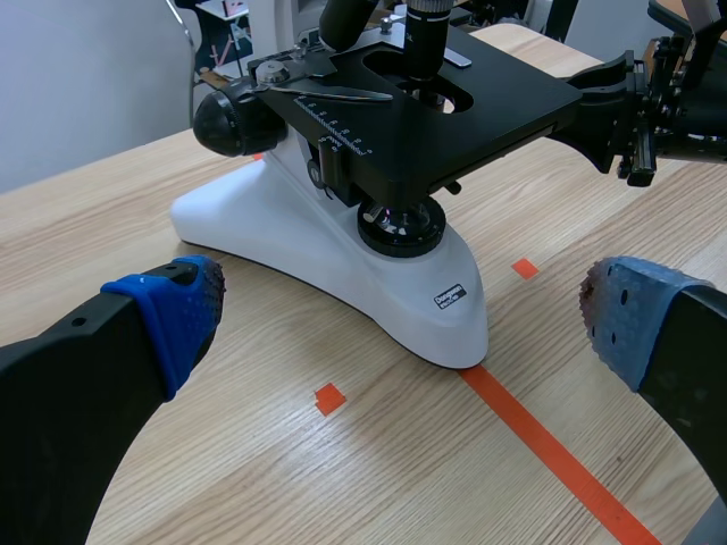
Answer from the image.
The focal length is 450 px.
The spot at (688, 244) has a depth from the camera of 0.44 m.
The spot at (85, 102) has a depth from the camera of 1.16 m.
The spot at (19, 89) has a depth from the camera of 1.03 m.
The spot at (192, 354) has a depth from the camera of 0.10 m.
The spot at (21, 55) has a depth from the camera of 1.00 m.
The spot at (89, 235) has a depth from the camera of 0.43 m.
